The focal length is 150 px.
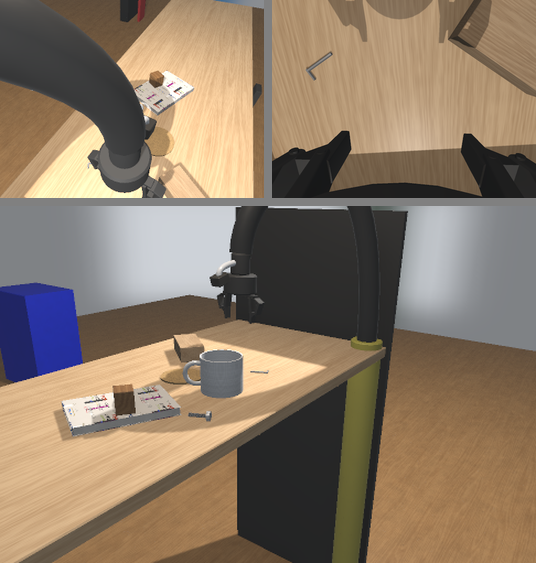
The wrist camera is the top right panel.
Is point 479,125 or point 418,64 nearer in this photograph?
point 418,64

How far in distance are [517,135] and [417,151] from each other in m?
0.146

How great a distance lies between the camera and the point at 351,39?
18.6cm

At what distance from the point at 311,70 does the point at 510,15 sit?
0.232 metres

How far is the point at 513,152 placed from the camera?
0.224m

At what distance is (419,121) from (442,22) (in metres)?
0.130

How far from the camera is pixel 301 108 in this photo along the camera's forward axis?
0.213 metres

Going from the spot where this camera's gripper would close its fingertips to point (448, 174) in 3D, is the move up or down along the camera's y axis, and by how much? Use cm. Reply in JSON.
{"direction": "down", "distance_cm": 8.8}

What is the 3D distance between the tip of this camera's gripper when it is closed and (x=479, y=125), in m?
0.149

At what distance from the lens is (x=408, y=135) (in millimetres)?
220

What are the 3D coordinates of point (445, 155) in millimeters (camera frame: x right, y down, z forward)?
(64, 85, 228)

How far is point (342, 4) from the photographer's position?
0.574 feet

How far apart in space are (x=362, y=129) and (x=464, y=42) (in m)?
0.173

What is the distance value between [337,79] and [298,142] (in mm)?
122

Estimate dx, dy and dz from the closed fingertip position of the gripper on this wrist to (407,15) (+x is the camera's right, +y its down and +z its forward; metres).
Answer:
(0.003, -0.130, 0.067)

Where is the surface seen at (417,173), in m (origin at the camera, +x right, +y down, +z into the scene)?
(0.021, 0.119, 0.239)

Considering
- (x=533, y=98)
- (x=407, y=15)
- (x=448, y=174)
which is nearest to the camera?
(x=407, y=15)

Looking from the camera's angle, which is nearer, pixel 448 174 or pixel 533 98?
pixel 533 98

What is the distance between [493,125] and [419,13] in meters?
0.180

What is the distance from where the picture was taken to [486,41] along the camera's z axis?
14.5 centimetres

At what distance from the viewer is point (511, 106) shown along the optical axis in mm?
204

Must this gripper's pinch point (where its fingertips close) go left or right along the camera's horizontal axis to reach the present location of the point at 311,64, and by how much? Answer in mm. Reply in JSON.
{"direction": "left", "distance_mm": 122}

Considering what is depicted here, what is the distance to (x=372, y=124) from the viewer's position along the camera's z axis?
21.7 cm

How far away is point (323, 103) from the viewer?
0.210 metres

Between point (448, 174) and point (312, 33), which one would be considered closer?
point (312, 33)

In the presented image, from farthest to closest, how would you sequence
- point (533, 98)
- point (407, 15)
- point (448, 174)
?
point (448, 174)
point (533, 98)
point (407, 15)

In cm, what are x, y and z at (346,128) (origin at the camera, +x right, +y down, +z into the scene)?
(-8.4, 4.4, 22.0)
